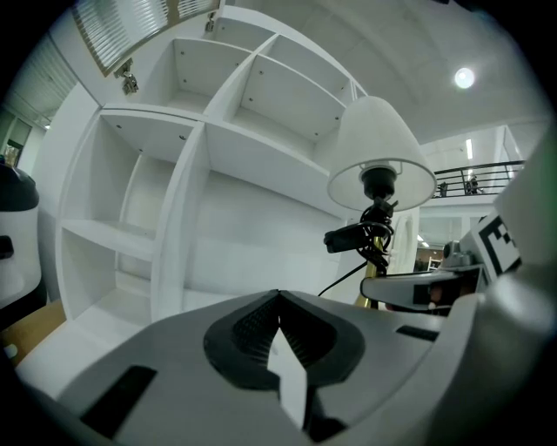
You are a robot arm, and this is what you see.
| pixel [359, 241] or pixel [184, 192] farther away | pixel [184, 192] |
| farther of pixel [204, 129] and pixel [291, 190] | pixel [291, 190] |
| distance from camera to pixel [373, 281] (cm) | 12.2 |
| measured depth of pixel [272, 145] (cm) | 23.4 |
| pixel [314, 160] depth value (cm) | 54.1 |
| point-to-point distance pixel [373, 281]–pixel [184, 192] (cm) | 32.0 |
